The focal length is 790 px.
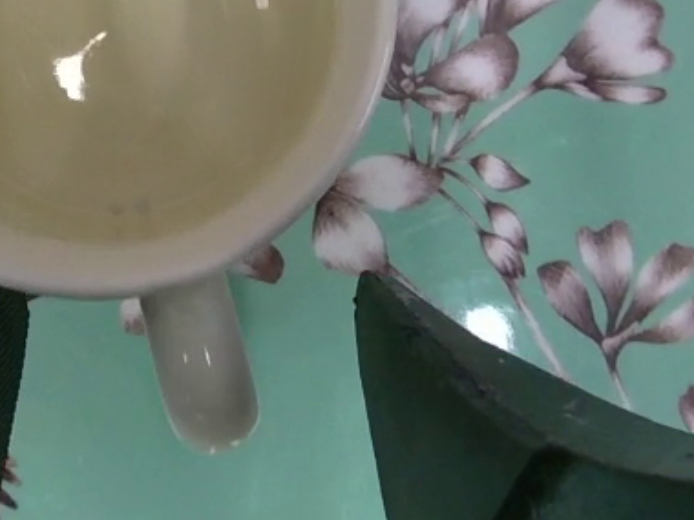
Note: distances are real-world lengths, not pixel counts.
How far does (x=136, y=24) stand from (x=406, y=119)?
3.70 inches

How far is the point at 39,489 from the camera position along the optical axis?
19.8 cm

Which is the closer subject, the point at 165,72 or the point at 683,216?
the point at 165,72

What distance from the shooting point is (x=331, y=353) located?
209 mm

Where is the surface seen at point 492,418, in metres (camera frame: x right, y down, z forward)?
(0.015, 0.016, 0.089)

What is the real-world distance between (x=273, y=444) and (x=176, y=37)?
115mm

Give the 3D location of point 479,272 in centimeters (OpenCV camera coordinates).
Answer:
(3.3, 0.3, 21.5)

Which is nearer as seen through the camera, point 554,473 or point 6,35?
point 554,473

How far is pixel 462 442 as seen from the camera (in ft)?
0.323

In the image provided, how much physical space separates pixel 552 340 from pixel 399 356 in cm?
10.5

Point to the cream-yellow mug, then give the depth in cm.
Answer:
[94, 26], 12.9 cm

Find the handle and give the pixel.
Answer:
(201,382)

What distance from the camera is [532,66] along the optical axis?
0.705 ft

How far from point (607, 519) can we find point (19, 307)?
3.91 inches

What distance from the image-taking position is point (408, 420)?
11.9cm

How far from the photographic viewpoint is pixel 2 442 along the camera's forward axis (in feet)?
0.400

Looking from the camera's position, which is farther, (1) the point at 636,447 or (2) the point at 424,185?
(2) the point at 424,185

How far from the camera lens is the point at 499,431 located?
0.087m

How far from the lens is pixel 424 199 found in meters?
0.211
